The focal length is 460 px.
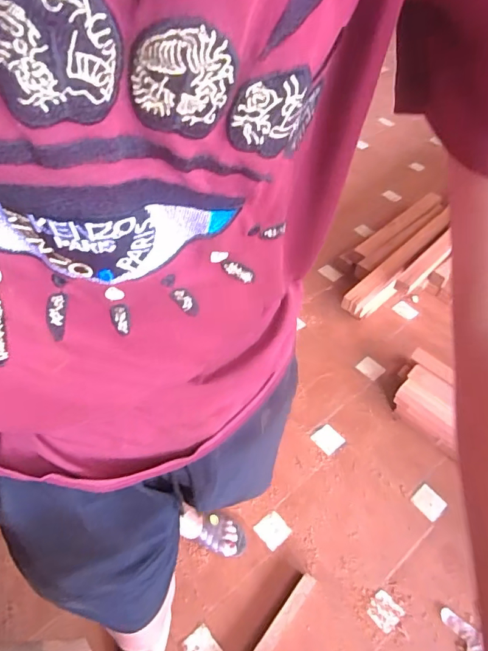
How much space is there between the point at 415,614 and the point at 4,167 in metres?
1.282

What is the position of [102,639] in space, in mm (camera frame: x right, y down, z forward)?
(-323, 717, 1000)

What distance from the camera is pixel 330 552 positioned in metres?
1.142

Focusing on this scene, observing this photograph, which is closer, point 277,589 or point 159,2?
point 159,2

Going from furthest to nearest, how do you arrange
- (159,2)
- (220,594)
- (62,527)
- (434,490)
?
1. (434,490)
2. (220,594)
3. (62,527)
4. (159,2)

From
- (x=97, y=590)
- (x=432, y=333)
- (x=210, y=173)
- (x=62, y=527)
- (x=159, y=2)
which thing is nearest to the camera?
(x=159, y=2)

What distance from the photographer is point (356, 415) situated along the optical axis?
1.405m

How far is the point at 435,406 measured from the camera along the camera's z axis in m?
1.246

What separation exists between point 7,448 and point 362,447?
1.137 m

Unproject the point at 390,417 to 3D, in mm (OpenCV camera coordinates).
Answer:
(441, 276, 1375)

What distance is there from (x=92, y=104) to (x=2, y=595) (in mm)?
1245

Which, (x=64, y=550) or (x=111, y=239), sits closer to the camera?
(x=111, y=239)

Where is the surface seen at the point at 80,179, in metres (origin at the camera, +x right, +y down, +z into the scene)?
(-0.058, -0.051, 0.162)

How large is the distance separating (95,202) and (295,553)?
115.3cm

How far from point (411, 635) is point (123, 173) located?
125.4cm

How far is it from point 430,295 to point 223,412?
1.472 metres

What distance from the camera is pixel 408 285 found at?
150.0 cm

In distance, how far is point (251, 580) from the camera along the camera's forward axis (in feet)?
3.559

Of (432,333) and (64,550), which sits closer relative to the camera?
(64,550)

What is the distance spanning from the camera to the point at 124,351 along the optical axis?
275 mm

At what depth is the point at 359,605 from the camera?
107.9cm

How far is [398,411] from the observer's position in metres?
1.352

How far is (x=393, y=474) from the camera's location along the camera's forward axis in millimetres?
1276
